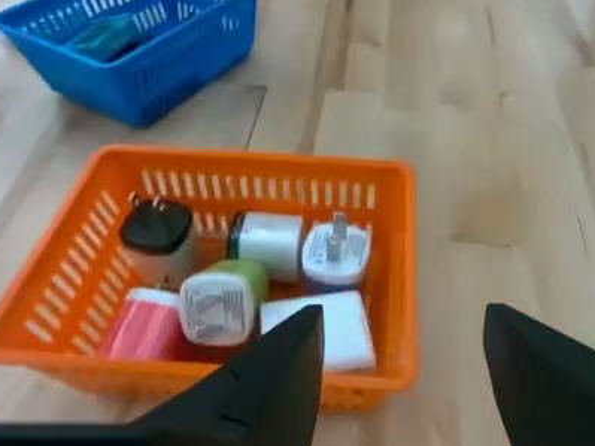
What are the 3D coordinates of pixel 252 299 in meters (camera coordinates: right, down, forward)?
(-0.018, 0.032, 0.207)

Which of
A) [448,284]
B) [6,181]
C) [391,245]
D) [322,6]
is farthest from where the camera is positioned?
[322,6]

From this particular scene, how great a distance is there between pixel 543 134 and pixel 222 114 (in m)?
0.226

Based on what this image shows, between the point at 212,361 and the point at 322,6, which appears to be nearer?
the point at 212,361

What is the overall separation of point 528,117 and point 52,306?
312mm

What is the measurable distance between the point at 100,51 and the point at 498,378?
0.342 meters

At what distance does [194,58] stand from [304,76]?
8.2cm

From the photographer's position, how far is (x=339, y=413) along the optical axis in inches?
8.00

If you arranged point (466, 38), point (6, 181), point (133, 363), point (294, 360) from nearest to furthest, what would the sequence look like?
point (294, 360), point (133, 363), point (6, 181), point (466, 38)

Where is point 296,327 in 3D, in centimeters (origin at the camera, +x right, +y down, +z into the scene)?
(0.0, 2.0, 9.2)

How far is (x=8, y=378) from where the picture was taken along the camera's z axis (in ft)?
0.755

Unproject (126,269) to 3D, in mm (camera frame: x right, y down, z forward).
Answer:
(-83, 23, 251)

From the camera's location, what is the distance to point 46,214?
0.979ft

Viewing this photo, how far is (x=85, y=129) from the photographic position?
35.1 centimetres

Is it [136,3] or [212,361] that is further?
[136,3]

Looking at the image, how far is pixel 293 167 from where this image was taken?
22.8 cm

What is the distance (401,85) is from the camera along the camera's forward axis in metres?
0.366

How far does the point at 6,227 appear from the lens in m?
0.293

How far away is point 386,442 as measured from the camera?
19.3 cm

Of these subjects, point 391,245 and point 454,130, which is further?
point 454,130

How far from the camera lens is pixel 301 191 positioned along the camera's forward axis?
0.238 m

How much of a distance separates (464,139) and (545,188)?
2.54 inches

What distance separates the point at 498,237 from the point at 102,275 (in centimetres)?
20.4
